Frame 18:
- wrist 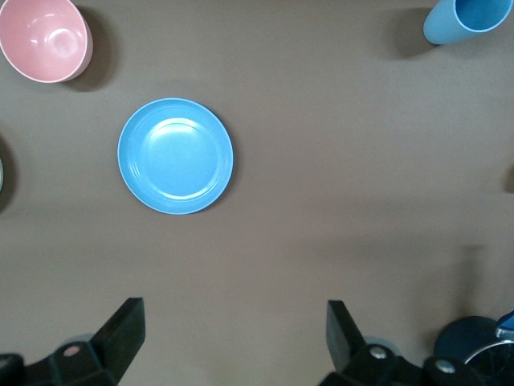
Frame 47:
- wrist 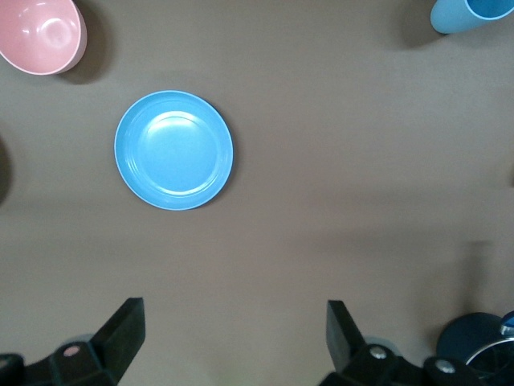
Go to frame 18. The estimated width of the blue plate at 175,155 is 20.2 centimetres.
